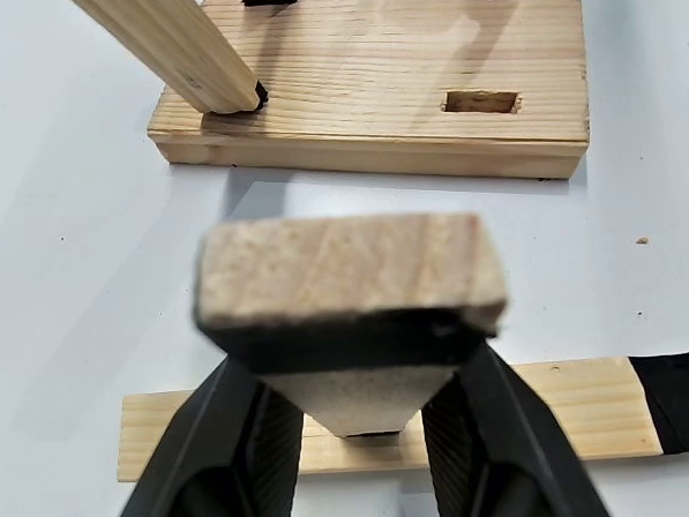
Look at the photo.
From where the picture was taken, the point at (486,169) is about 6.8 inches away.
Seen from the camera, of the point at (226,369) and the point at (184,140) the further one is the point at (184,140).
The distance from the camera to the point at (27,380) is 6.4 inches.
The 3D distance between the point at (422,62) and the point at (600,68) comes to 3.8 inches.
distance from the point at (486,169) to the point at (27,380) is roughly 9.5 inches
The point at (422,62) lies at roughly 7.3 inches from the camera.
